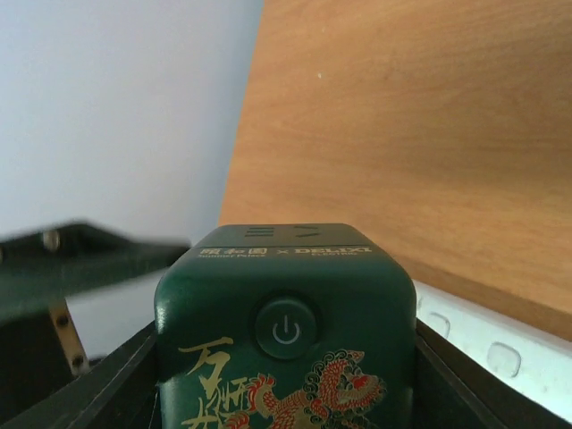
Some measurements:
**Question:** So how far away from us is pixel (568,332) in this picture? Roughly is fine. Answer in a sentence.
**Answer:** The depth of pixel (568,332) is 20 centimetres.

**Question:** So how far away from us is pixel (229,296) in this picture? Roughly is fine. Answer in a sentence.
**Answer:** The depth of pixel (229,296) is 7 centimetres.

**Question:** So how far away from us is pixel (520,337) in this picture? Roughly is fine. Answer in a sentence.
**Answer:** The depth of pixel (520,337) is 19 centimetres.

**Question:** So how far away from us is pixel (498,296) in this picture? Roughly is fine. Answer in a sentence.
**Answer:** The depth of pixel (498,296) is 23 centimetres.

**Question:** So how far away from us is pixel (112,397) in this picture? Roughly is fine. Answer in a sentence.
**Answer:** The depth of pixel (112,397) is 6 centimetres.

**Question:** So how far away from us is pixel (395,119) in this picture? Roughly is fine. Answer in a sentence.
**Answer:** The depth of pixel (395,119) is 32 centimetres.

